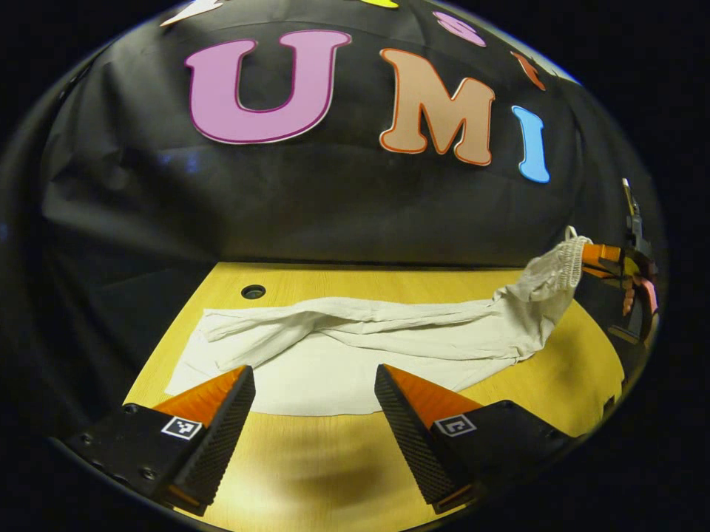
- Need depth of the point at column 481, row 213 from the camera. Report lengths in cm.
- about 54.6 centimeters
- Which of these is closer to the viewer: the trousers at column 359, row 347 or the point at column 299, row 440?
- the point at column 299, row 440
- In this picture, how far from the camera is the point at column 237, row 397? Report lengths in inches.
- about 3.7 inches
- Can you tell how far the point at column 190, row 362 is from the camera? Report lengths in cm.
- about 26.7 centimeters
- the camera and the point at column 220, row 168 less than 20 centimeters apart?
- no
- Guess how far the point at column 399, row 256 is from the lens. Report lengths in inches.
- about 23.6 inches
